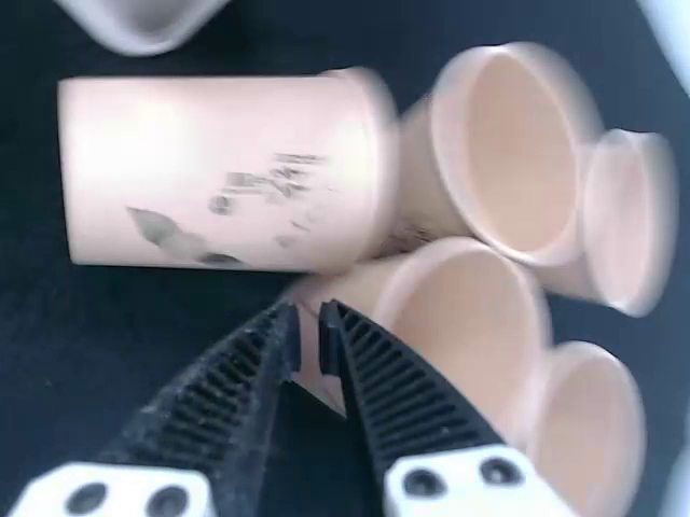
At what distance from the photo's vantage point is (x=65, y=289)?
6.71 inches

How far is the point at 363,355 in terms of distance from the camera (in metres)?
0.110

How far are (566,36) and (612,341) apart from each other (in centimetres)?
24.2

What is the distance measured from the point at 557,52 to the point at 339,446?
333mm

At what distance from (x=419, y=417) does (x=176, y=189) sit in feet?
0.311

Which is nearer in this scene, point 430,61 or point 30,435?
point 30,435

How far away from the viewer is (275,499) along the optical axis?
0.682 ft

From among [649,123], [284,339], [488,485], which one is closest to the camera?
[488,485]

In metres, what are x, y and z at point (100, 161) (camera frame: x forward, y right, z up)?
(0.139, -0.067, 0.026)

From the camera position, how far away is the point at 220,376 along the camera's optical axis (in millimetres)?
103

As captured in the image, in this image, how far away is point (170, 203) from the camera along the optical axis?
0.144 metres

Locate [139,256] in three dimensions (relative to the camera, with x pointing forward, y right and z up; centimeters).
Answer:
(15.5, -6.3, -0.2)

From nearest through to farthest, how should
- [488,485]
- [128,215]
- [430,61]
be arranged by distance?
1. [488,485]
2. [128,215]
3. [430,61]

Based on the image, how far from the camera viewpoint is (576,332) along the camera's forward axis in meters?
0.352

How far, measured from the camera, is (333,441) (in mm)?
227

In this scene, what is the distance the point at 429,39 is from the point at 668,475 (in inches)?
15.56

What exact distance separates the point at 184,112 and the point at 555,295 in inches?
11.37

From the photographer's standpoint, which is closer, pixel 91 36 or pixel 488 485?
pixel 488 485

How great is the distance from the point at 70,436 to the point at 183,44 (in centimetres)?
15.4

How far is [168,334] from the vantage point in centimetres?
18.9

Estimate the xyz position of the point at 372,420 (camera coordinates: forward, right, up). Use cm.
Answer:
(9.2, 0.6, -3.2)

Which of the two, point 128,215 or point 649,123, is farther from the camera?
point 649,123

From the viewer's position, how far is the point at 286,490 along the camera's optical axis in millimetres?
212
